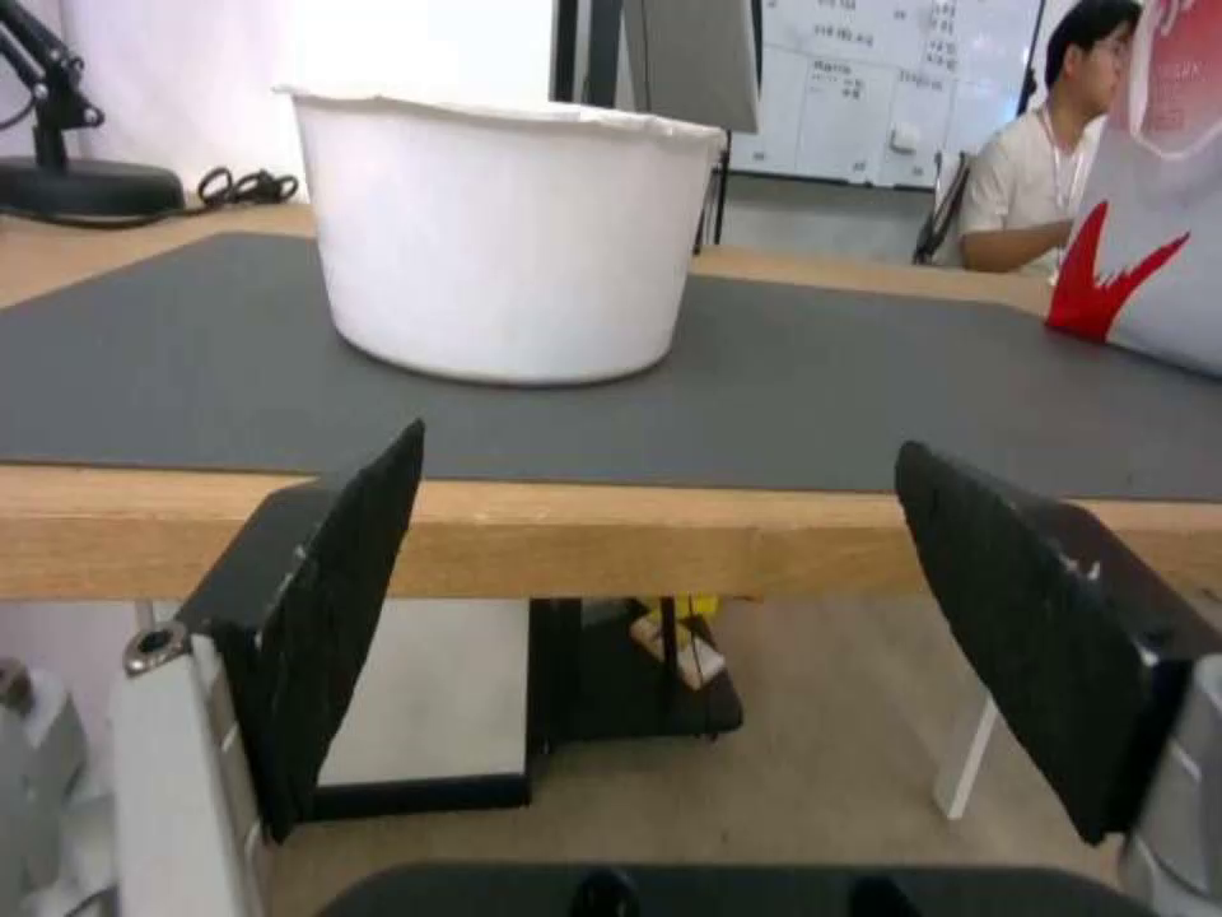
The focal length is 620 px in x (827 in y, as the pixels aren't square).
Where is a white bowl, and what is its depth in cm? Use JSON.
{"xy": [504, 236], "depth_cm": 26.9}
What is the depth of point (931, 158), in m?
3.08
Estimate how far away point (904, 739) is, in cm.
134.0
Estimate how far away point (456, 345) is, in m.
0.29
